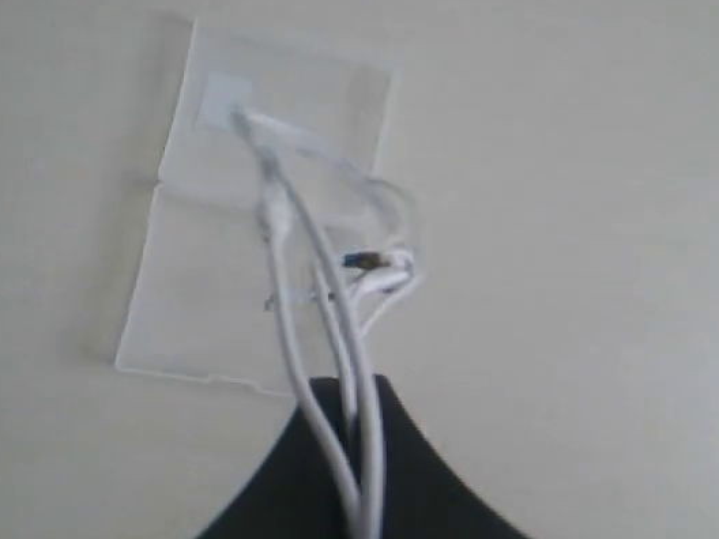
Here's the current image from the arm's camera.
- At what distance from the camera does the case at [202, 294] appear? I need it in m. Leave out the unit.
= 0.340
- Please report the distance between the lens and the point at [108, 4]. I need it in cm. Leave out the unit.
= 35.2
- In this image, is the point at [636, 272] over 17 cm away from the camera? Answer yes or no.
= Yes
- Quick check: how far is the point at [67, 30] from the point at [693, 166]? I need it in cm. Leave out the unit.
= 34.7
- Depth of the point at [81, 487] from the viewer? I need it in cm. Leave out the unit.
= 32.8
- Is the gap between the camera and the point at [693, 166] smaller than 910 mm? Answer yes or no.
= Yes
